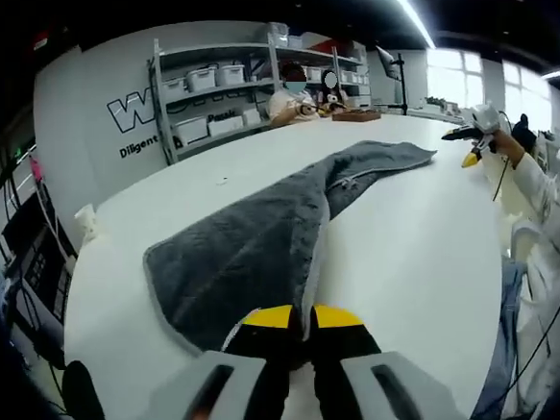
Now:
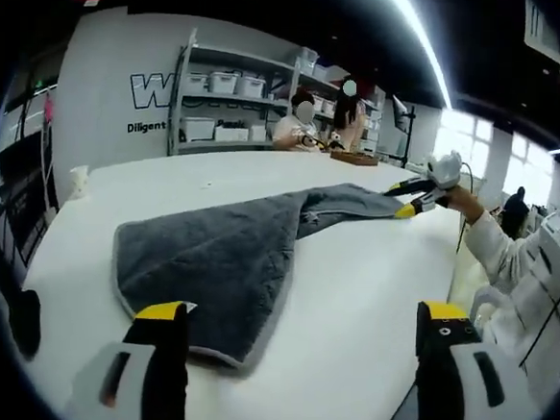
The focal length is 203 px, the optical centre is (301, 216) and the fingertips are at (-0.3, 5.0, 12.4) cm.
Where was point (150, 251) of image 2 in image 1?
[190, 268]
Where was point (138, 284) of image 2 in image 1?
[190, 311]
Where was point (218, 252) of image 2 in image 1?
[267, 245]
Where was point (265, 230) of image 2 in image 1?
[308, 208]
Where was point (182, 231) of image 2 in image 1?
[217, 234]
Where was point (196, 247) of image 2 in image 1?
[242, 249]
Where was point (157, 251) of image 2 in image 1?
[197, 265]
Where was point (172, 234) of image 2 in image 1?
[208, 242]
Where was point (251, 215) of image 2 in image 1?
[285, 197]
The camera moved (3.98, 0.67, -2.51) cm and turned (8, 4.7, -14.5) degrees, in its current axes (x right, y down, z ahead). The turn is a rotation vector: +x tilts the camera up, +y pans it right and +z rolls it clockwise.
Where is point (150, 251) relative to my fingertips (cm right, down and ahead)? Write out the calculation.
Same point in image 1: (190, 268)
Lens distortion: too large to triangulate
Depth by eye: about 22.0 cm
Right of the camera: about -20.8 cm
Down from the camera: about 4.8 cm
From the fingertips = (right, down, depth) - fingertips = (-20.8, 4.8, 22.0) - (-0.3, 5.0, 12.4) = (-20.5, -0.2, 9.6) cm
Is that point where the fingertips would close? no
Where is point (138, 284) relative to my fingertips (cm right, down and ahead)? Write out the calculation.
Same point in image 1: (190, 311)
Lens distortion: too large to triangulate
Depth by eye: about 16.7 cm
Right of the camera: about -18.6 cm
Down from the camera: about 7.8 cm
From the fingertips = (right, down, depth) - fingertips = (-18.6, 7.8, 16.7) - (-0.3, 5.0, 12.4) = (-18.3, 2.8, 4.3) cm
Is that point where the fingertips would close? no
